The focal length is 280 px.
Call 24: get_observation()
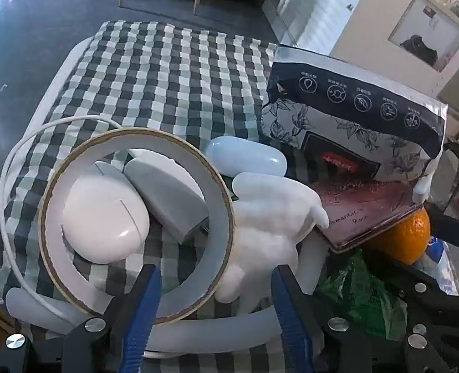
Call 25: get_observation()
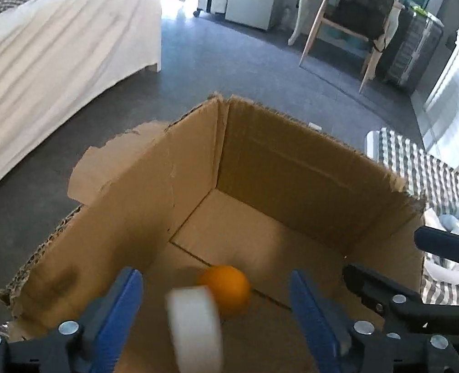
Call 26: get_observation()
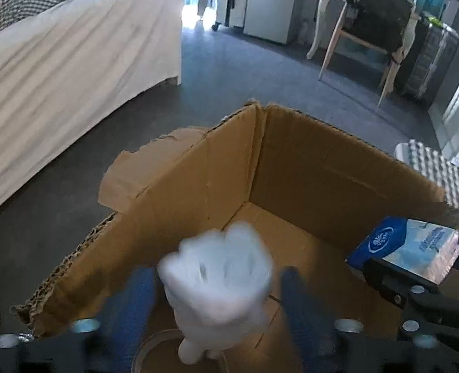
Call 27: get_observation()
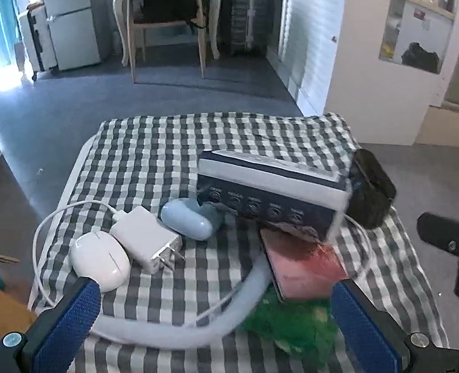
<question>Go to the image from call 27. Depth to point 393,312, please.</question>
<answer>187mm</answer>
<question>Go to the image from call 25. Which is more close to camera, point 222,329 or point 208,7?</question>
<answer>point 222,329</answer>
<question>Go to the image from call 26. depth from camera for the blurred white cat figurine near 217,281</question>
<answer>97mm</answer>
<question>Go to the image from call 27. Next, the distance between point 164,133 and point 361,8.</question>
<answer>931mm</answer>
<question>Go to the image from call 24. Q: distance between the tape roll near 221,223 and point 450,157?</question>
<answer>1916mm</answer>
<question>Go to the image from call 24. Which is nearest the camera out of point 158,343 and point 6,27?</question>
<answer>point 158,343</answer>
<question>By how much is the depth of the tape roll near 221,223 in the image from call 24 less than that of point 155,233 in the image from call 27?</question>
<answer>106mm</answer>
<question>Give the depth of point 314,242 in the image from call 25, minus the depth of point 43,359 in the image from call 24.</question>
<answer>286mm</answer>
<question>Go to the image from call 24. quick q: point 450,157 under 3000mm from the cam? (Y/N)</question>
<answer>Y</answer>
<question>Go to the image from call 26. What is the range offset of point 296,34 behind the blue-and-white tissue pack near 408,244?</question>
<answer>2089mm</answer>
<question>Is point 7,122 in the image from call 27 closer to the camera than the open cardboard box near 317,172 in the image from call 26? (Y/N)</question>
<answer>N</answer>
